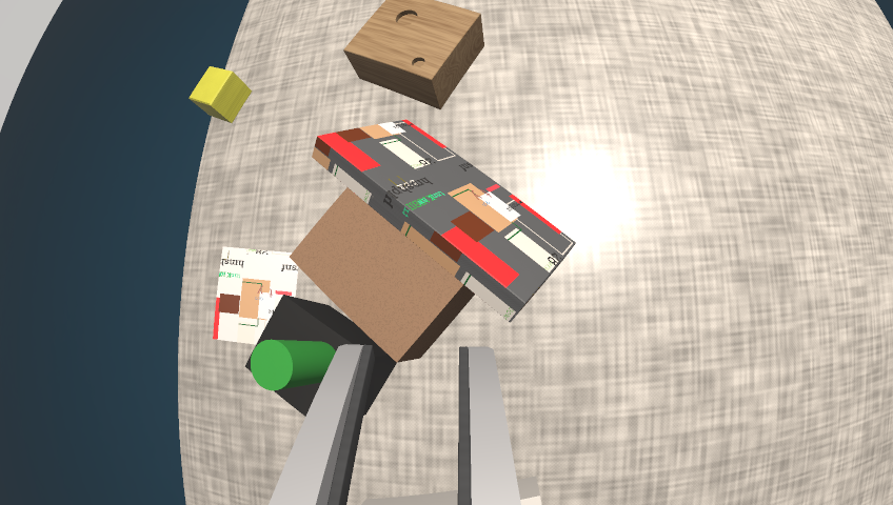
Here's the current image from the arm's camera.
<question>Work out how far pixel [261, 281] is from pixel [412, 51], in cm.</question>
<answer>21.7cm</answer>
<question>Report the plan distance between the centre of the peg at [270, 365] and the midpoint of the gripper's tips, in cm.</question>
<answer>8.5cm</answer>
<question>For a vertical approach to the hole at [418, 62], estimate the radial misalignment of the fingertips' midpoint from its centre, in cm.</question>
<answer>20.9cm</answer>
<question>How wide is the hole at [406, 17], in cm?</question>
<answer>1.9cm</answer>
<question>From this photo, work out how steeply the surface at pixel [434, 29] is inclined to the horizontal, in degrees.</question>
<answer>0 degrees</answer>
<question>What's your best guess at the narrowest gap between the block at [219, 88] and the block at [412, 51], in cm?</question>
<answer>12.0cm</answer>
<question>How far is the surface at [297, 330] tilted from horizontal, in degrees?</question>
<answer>0 degrees</answer>
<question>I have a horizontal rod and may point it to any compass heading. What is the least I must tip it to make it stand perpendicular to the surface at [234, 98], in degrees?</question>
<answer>0 degrees</answer>
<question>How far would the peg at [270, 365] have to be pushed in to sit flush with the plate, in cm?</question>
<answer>5.3cm</answer>
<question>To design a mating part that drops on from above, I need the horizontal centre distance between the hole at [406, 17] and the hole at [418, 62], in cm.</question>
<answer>5.4cm</answer>
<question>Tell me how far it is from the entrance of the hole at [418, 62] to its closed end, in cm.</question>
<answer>0.5cm</answer>
